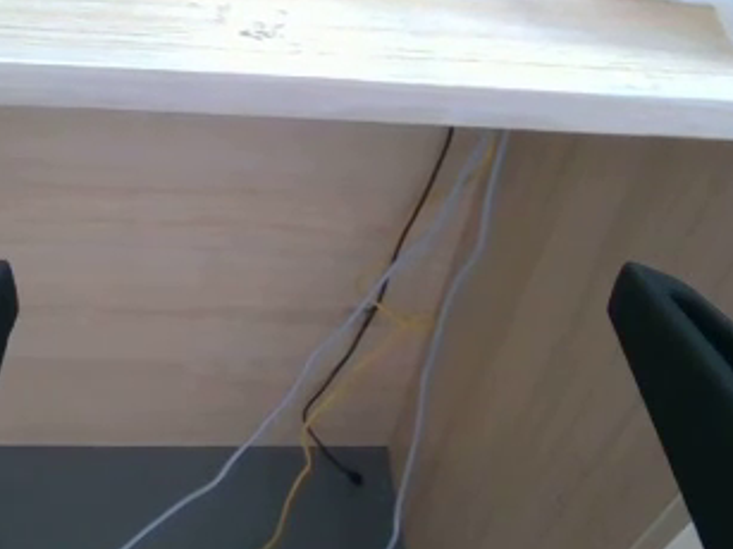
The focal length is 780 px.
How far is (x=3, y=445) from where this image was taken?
46.59 inches

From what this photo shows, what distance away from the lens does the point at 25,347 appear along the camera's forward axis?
3.450 feet

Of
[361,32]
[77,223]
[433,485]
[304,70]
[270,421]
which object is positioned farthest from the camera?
[270,421]

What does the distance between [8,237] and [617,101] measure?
80.2 centimetres

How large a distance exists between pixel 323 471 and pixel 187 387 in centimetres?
26.2

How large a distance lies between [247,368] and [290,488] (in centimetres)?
21.7

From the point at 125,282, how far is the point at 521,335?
0.49 metres

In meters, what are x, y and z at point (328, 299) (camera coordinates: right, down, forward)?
(-0.053, 0.034, 1.067)

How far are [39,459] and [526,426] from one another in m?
0.76

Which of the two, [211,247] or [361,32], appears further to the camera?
[211,247]

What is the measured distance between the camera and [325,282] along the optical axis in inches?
41.14

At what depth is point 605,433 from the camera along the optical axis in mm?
700

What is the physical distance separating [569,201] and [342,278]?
35.6 centimetres

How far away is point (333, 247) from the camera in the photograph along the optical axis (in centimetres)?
100.7

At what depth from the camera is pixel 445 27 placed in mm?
330

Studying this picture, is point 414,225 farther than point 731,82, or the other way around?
point 414,225

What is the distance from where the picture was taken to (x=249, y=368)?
3.755ft

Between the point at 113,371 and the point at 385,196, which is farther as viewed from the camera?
the point at 113,371

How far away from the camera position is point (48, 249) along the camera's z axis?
94.3 centimetres

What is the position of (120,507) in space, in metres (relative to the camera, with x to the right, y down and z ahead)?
(-0.368, 0.350, 1.154)

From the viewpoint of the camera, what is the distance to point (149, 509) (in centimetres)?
115.9

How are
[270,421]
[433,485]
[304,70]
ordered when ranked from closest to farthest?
[304,70]
[433,485]
[270,421]

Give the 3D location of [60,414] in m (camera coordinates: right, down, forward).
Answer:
(-0.462, 0.211, 1.159)
